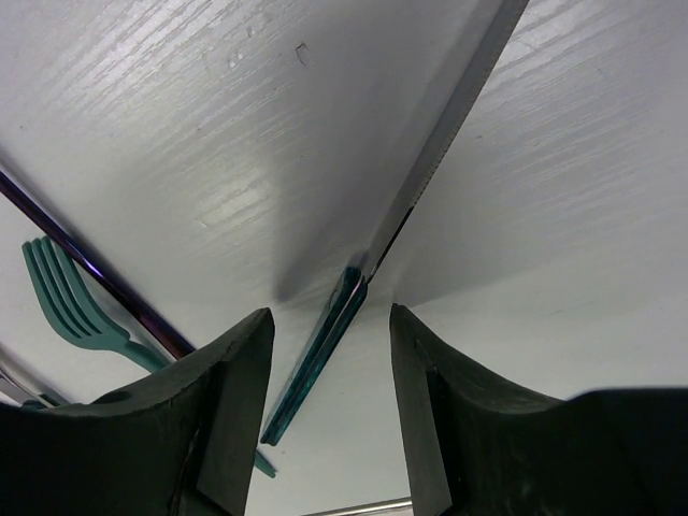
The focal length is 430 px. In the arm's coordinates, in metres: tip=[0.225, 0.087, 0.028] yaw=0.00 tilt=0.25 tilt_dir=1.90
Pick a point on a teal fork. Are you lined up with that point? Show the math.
Teal fork: at (62, 296)
Going straight down, the gripper lands at: (332, 306)
Offset right in the picture ~ -0.093 m
Offset up in the picture ~ 0.010 m
Picture right, in the arm's axes = (cos(yaw), sin(yaw)) = (cos(0.00), sin(0.00)) = (1.000, 0.000)
Picture up, in the arm's axes = (-sin(yaw), cos(yaw)) = (0.000, 1.000)
Move = offset right * picture right + offset up * picture up = -0.093 * (1.000, 0.000) + 0.010 * (0.000, 1.000) = (-0.093, 0.010) m
Goal = tip + move = (0.225, 0.087) + (-0.093, 0.010) = (0.132, 0.097) m
Length of the move = sqrt((-0.093)**2 + 0.010**2) = 0.094 m
Lined up (within 0.02 m)? 0.094 >= 0.02, so no
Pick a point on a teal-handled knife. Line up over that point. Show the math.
Teal-handled knife: at (323, 344)
Going straight down, the gripper lands at: (332, 306)
Offset right in the picture ~ -0.005 m
Offset up in the picture ~ -0.020 m
Picture right, in the arm's axes = (cos(yaw), sin(yaw)) = (cos(0.00), sin(0.00)) = (1.000, 0.000)
Picture up, in the arm's axes = (-sin(yaw), cos(yaw)) = (0.000, 1.000)
Move = offset right * picture right + offset up * picture up = -0.005 * (1.000, 0.000) + (-0.020) * (0.000, 1.000) = (-0.005, -0.020) m
Goal = tip + move = (0.225, 0.087) + (-0.005, -0.020) = (0.220, 0.067) m
Length of the move = sqrt((-0.005)**2 + (-0.020)**2) = 0.021 m
Lined up before the move (within 0.02 m)? 0.021 >= 0.02, so no
